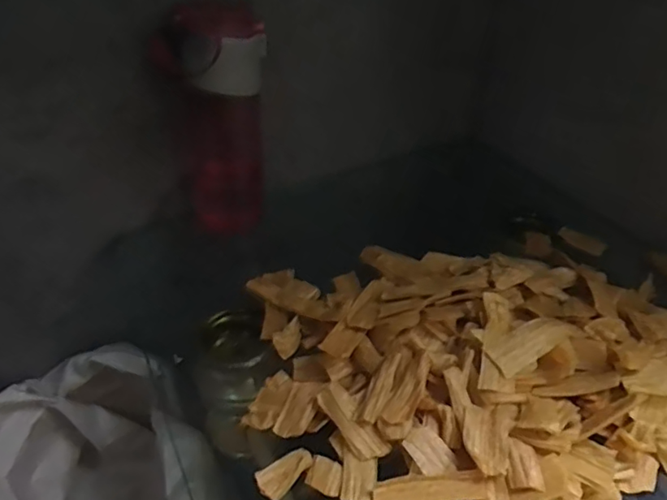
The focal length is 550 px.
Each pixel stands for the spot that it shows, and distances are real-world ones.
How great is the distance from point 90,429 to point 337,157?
415 millimetres

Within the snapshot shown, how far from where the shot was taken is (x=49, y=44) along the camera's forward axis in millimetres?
441

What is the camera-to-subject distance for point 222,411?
497mm

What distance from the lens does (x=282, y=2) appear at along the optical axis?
1.687 ft

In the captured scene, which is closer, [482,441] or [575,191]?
[482,441]

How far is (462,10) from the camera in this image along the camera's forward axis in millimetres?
647

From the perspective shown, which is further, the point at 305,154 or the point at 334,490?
the point at 305,154

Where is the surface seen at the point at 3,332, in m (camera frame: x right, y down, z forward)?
(-0.347, 0.087, 0.583)

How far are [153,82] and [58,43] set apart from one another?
88mm

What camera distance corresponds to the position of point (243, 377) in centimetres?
47.4

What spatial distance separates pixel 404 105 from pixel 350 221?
0.524 ft

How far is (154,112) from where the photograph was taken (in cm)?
55.3

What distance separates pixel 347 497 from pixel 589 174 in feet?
1.40

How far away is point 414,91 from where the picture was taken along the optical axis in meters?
0.68

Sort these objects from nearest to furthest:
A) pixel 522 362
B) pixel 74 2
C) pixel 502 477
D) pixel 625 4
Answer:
pixel 502 477
pixel 522 362
pixel 74 2
pixel 625 4

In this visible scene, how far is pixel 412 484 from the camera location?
14.31 inches

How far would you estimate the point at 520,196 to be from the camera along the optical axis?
654mm

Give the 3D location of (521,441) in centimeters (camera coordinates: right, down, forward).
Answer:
(12.6, 12.9, 37.3)

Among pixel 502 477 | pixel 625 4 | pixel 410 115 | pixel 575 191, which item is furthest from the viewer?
pixel 410 115

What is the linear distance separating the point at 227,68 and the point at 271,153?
0.433 feet

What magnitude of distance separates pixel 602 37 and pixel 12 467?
73.7cm

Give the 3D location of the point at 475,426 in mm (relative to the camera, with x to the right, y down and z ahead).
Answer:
(97, 120, 380)
